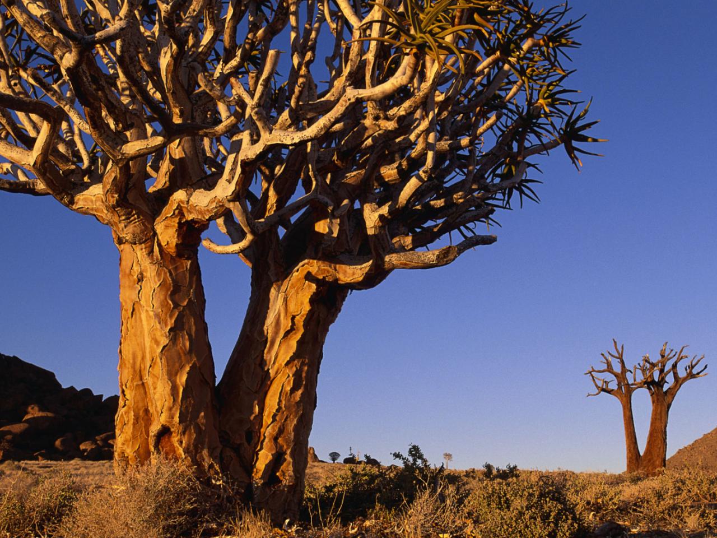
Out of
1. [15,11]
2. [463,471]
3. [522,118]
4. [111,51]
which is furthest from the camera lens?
[463,471]

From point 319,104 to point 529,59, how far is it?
134 inches

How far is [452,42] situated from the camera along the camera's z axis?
9336mm

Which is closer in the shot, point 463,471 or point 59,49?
point 59,49

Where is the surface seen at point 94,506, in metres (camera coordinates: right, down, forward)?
(-2.96, 2.67, 8.02)

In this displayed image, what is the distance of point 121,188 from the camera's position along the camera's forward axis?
9.70 metres

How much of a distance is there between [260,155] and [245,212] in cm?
76

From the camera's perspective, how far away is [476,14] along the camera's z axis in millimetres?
9906

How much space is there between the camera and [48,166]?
970 cm

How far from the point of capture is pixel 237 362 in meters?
10.6

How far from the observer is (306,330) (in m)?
10.4

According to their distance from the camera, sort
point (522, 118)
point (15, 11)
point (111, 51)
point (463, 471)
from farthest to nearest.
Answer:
point (463, 471), point (522, 118), point (111, 51), point (15, 11)

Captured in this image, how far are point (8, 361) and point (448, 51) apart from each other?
2943 cm

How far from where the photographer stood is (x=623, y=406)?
82.3ft

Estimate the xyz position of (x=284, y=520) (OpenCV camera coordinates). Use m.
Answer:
(-1.03, 3.53, 10.05)

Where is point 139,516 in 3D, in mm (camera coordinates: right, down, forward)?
(-2417, 2725, 7883)

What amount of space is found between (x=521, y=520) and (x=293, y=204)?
4.95m

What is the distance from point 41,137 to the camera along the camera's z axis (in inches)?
362

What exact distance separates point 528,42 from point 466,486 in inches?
317

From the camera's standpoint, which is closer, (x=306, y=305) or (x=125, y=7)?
(x=125, y=7)

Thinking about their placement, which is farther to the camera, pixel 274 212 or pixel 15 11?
pixel 274 212

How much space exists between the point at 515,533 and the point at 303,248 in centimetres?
520

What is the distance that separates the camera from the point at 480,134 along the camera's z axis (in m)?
11.8
